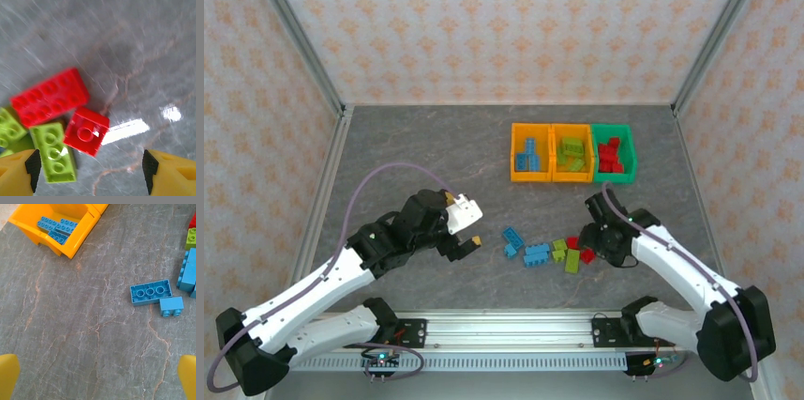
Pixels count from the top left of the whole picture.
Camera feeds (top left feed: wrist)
What is the Euclidean distance from the gripper fingertips to the lime brick near (53,152)? Roughly is fine. Answer: About 8 centimeters
What is the Euclidean distance from the gripper fingertips to the long red brick near (49,98)? Roughly is fine. Answer: About 6 centimeters
What is the Euclidean distance from the gripper fingertips to the small upturned red brick near (86,131)? Roughly is fine. Answer: About 5 centimeters
